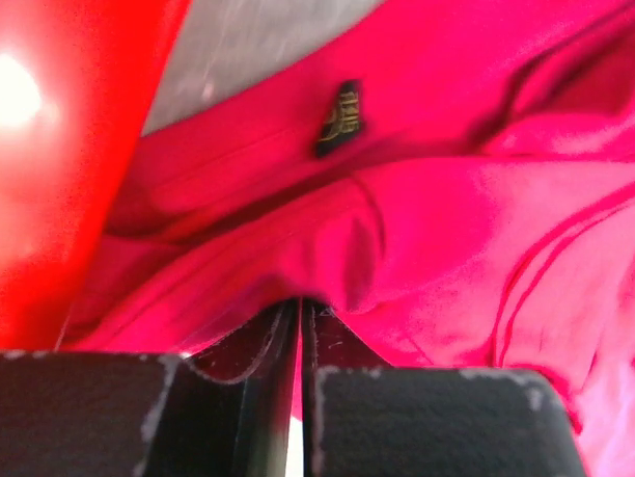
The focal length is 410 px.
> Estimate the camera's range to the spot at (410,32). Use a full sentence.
The estimated depth of the spot at (410,32) from the camera is 11.8 cm.
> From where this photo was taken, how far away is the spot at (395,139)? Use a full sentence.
Looking through the camera, the spot at (395,139) is about 13.7 cm away.
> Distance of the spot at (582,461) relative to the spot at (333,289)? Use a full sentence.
The estimated distance from the spot at (582,461) to the spot at (333,289) is 11.5 cm.
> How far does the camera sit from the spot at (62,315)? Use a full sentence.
The estimated depth of the spot at (62,315) from the camera is 13.3 cm.
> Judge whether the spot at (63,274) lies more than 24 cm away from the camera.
No
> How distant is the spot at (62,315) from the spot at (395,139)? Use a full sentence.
The distance from the spot at (395,139) to the spot at (62,315) is 12.6 cm.
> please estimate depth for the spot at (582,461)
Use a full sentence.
The z-distance from the camera to the spot at (582,461) is 3.0 cm.
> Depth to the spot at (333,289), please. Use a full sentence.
The spot at (333,289) sits 14.4 cm from the camera.
